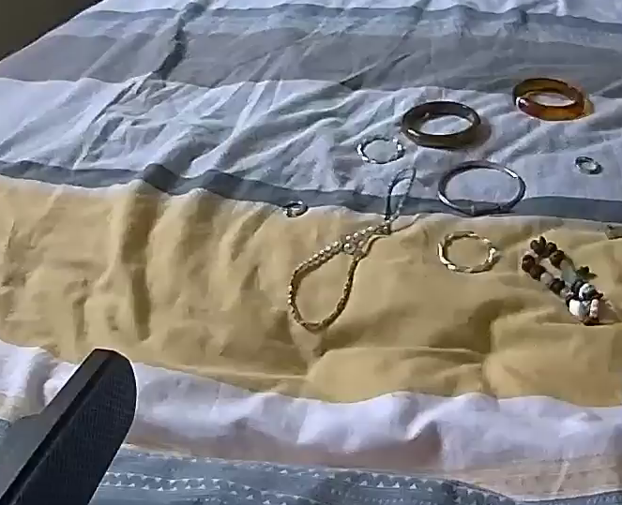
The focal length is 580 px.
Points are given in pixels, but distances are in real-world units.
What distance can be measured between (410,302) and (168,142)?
0.295 m

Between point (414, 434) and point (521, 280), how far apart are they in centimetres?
14.0

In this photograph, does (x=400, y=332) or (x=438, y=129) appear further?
(x=438, y=129)

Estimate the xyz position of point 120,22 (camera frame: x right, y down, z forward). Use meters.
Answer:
(-0.319, -0.362, 0.854)

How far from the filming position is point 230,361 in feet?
1.185

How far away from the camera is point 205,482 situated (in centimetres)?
28.2

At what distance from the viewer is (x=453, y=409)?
30.0 centimetres

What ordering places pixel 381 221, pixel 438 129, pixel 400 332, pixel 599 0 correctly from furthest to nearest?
pixel 599 0
pixel 438 129
pixel 381 221
pixel 400 332

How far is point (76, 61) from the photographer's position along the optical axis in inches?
29.46

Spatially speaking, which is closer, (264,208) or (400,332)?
(400,332)

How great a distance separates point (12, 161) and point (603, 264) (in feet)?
1.853

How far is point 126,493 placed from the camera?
0.278 metres

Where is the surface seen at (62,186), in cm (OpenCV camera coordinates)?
(-23.9, -5.7, 51.5)

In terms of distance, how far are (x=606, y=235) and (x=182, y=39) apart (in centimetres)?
61.6

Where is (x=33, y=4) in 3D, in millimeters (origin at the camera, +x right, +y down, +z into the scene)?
(-869, -719, 1499)

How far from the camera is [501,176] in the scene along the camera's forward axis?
46.2 cm

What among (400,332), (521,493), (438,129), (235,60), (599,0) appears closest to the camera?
(521,493)

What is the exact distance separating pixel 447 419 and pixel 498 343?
0.066 metres

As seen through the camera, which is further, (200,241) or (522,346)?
(200,241)

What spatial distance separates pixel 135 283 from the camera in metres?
0.413

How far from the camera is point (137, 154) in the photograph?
52.8 centimetres

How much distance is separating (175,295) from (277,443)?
0.477 ft

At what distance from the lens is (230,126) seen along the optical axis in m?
0.556
